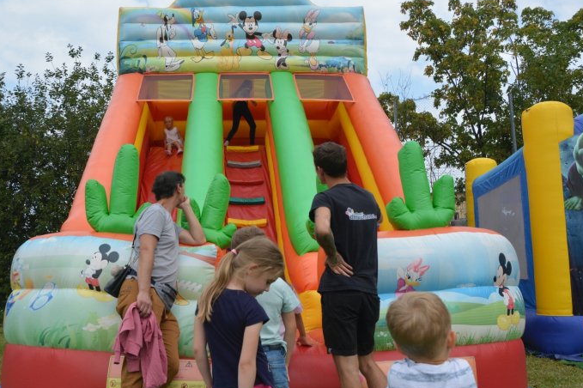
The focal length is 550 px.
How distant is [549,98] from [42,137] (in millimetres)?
10795

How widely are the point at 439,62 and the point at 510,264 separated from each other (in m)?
11.8

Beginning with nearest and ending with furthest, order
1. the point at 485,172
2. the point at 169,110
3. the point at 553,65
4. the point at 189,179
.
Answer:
1. the point at 189,179
2. the point at 169,110
3. the point at 485,172
4. the point at 553,65

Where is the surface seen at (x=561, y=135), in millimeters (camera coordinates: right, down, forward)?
(2483, -543, 5219)

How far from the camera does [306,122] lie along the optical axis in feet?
17.1

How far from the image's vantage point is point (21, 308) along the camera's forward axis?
2915mm

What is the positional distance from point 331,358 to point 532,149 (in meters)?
3.45

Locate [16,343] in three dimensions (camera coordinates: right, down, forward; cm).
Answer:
(-150, 82, 292)

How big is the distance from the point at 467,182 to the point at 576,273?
313cm

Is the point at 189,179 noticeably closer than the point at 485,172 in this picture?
Yes

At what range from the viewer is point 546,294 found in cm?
505

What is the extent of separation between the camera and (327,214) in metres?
2.32

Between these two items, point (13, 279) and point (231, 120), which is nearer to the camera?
point (13, 279)

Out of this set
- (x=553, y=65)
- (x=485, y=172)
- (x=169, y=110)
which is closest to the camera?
(x=169, y=110)

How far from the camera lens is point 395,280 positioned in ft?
9.78

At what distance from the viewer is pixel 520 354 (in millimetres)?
3157

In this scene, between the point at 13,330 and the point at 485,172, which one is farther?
the point at 485,172

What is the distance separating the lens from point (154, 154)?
5.66 meters

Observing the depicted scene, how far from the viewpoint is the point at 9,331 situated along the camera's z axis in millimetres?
2948

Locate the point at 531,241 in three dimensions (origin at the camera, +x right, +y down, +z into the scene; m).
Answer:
(2.24, 0.44, 5.28)

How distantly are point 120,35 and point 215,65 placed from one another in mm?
1077

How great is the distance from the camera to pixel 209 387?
69.6 inches

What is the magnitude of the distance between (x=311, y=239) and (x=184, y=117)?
261cm
